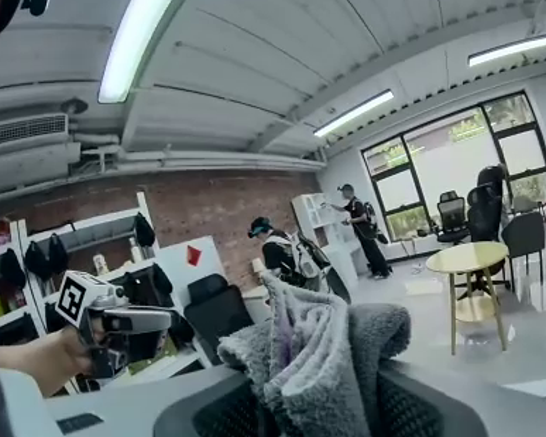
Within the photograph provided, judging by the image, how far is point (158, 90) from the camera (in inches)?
75.07

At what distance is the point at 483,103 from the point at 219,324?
18.032ft

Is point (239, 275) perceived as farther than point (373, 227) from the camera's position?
No

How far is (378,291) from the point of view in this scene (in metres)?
2.94

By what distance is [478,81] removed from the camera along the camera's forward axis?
243.7 cm

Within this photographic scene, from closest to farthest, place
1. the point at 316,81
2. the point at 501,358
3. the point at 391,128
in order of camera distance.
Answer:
the point at 501,358 → the point at 316,81 → the point at 391,128

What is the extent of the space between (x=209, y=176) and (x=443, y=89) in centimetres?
433.0

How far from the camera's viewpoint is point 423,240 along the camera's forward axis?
3.58 metres

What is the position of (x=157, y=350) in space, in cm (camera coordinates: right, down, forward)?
(-19.8, 20.2, 29.6)

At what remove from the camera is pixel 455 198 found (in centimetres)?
291.6

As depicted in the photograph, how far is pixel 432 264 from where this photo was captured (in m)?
1.28

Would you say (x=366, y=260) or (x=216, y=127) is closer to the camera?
(x=216, y=127)

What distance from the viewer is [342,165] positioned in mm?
4749

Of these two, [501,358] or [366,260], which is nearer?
[501,358]

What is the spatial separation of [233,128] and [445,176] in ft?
13.05

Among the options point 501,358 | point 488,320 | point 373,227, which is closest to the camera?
point 501,358

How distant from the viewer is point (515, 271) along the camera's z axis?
145.1cm

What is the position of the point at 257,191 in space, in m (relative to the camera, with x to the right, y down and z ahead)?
(-0.272, -0.477, 3.773)

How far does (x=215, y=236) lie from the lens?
2965 mm

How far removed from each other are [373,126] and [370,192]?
1.41 metres

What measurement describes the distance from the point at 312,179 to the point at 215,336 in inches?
165.11

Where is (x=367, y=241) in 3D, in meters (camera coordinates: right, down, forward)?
(1.619, 0.377, 3.412)

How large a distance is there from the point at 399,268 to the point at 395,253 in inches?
22.57
